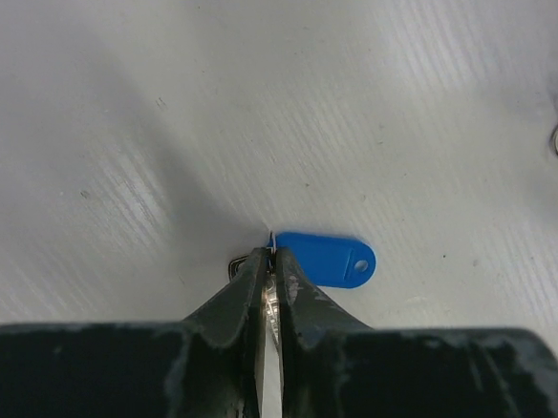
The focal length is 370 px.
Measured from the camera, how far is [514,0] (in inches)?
5.67

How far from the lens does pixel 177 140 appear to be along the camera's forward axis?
0.441ft

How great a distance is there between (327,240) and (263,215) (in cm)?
2.9

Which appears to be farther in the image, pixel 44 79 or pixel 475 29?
pixel 475 29

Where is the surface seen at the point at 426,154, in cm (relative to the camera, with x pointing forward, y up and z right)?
(15.4, 2.3, 6.1)

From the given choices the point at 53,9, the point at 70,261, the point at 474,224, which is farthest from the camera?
the point at 474,224

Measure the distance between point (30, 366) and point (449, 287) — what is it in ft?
0.57

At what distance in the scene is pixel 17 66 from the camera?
0.12 meters

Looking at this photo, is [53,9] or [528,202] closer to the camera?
[53,9]

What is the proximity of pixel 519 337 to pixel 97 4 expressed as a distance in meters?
0.14

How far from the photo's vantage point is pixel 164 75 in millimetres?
128

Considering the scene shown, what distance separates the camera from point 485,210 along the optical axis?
16.6 centimetres

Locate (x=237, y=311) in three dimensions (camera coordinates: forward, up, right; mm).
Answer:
(85, -23, -9)

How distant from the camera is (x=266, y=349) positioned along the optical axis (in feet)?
0.53

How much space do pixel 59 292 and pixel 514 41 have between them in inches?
8.04

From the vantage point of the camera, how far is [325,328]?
0.07 m

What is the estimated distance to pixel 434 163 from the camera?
155mm

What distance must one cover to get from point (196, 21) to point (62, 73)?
0.158ft

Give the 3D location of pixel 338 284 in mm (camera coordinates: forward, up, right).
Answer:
(159, -32, 25)

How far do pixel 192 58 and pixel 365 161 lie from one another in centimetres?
7.6

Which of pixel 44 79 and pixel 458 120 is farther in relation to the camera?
pixel 458 120

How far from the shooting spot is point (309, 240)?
15.2 cm

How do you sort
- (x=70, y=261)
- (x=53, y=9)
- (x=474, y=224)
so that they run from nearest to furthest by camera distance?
1. (x=53, y=9)
2. (x=70, y=261)
3. (x=474, y=224)
